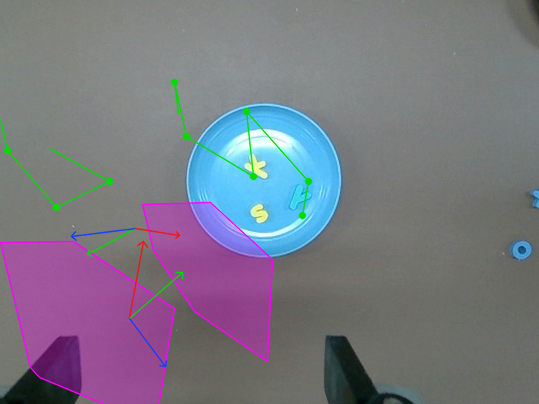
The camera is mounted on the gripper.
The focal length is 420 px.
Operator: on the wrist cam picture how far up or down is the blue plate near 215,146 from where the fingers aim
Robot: 83 millimetres up
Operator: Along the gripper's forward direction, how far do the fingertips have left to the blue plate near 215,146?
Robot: 389 millimetres
